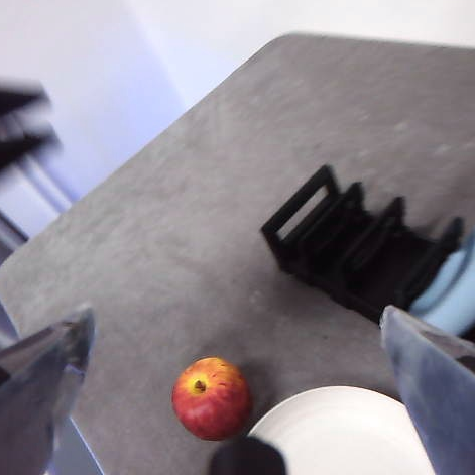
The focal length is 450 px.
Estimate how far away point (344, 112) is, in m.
0.727
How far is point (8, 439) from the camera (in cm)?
8.9
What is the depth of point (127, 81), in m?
1.455
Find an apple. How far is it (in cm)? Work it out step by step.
Location: (209, 396)
Edge pixels: (184, 370), (241, 428)
Apparent span = √((241 - 184)² + (428 - 370)²) = 81 px
True span ≈ 7.7 cm
Depth = focal length · true span / apparent span = 450 · 7.7 / 81 = 42.8 cm
